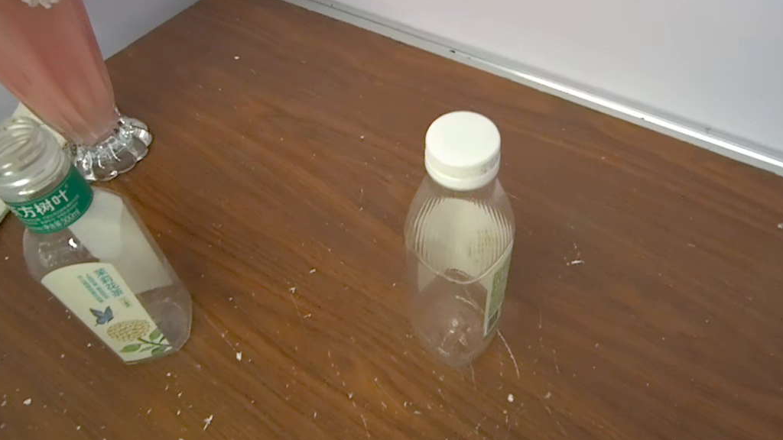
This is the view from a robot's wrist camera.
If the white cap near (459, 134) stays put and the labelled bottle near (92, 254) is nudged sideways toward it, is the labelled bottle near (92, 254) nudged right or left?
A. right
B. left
A
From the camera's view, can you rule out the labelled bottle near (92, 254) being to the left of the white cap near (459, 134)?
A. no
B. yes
A
